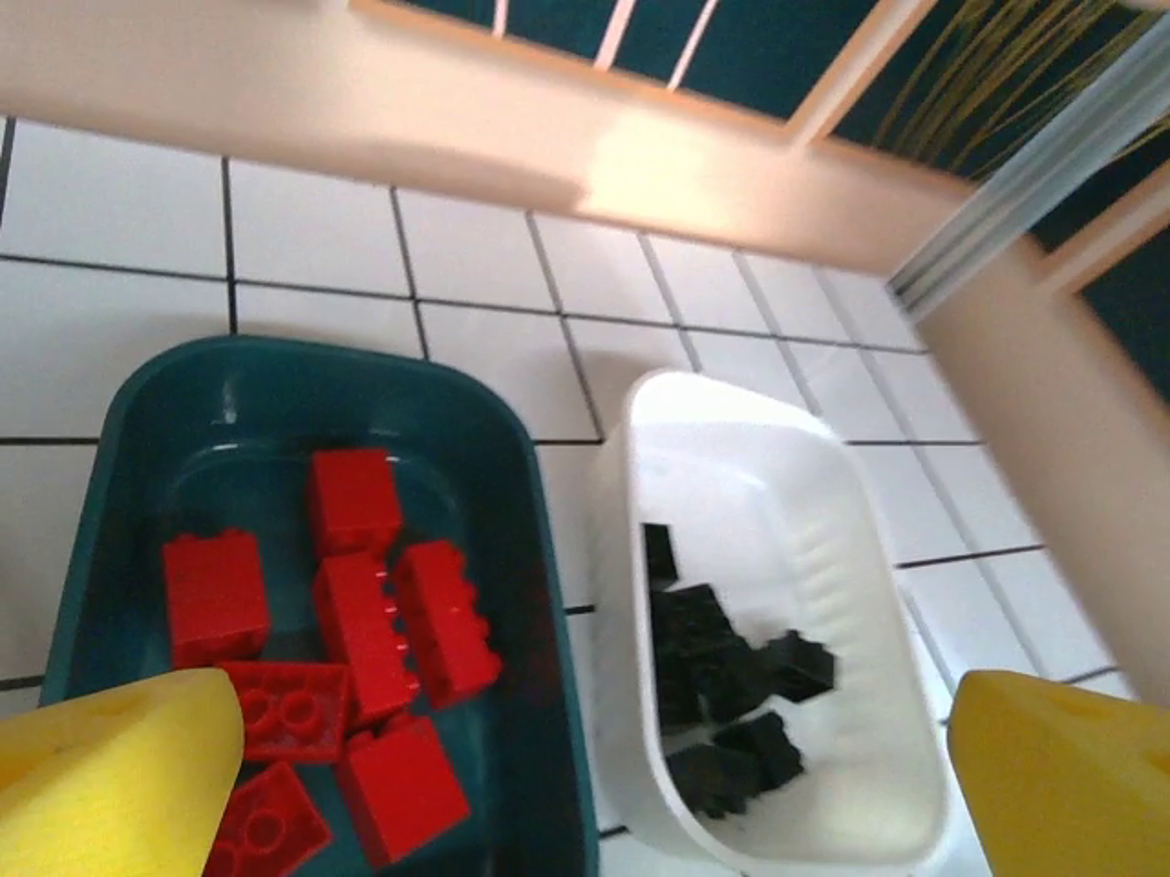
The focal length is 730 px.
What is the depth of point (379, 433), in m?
0.345
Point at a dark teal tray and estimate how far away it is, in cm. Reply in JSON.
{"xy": [212, 430], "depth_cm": 31.1}
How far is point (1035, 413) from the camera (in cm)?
65.9
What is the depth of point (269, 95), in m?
0.409
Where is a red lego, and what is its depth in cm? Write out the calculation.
Position in the image: (216, 607)
Edge pixels: (208, 538), (223, 658)
Size in the image = √((223 − 208)² + (658 − 538)²) = 121 px
True size ≈ 4.4 cm
Distance = focal length × true size ÷ size in the image = 730 × 4.4 ÷ 121 = 26.5 cm
